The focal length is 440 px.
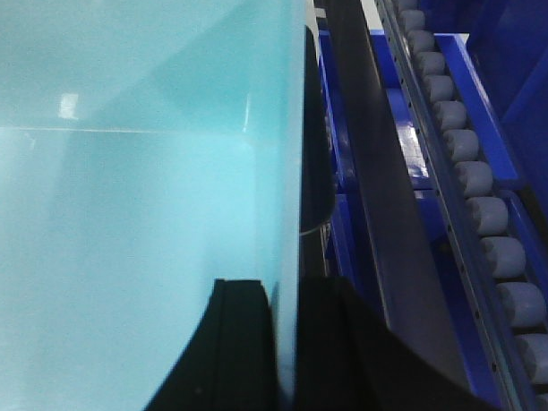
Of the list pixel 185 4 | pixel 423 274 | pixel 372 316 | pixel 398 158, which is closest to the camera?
pixel 372 316

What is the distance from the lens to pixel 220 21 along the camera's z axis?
0.696 ft

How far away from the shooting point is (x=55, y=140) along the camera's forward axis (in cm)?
23.1

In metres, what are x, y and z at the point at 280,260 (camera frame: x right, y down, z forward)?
(0.002, 0.012, 0.100)

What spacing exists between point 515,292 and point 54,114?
31.1 centimetres

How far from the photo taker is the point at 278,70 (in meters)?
0.192

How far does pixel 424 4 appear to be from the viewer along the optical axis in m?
0.484

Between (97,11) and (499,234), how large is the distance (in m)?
0.313

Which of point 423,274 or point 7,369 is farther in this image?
point 423,274

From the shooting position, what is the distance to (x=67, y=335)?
214 mm

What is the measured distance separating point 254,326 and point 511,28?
389 millimetres

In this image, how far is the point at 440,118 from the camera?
16.25 inches

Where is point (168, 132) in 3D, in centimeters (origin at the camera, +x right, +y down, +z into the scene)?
(-5.7, -3.9, 23.8)

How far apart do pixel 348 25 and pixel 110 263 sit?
30.5 cm

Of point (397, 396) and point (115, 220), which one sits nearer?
point (397, 396)

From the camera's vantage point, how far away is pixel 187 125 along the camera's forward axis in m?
0.237

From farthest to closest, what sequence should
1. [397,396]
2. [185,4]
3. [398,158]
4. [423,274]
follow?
[398,158] > [423,274] > [185,4] > [397,396]

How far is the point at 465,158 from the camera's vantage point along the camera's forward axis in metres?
0.385

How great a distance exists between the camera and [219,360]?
8.3 cm

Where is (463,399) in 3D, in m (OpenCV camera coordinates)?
(0.028, 0.028, 0.066)

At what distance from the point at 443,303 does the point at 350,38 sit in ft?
0.802

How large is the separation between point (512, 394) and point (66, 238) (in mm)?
282
